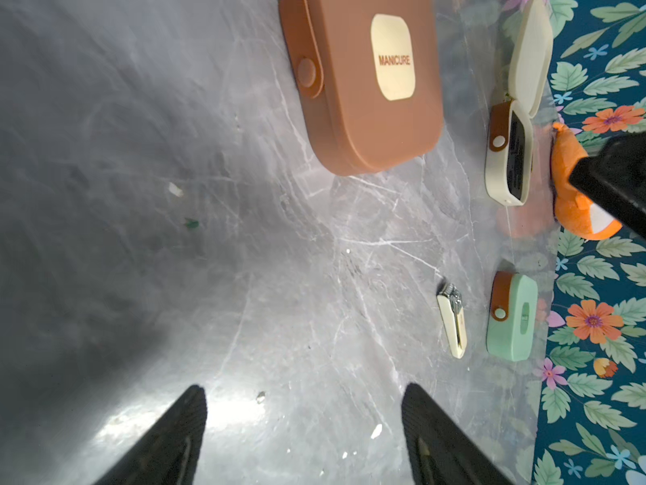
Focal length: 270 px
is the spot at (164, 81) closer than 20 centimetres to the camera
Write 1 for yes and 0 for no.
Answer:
1
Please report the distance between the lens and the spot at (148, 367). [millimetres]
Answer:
102 millimetres
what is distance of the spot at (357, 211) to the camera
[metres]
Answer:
0.181 metres
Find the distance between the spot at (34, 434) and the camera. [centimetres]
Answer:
8.1 centimetres
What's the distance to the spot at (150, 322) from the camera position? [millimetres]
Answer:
102 millimetres
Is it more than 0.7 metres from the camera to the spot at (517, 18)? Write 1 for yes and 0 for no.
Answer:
0
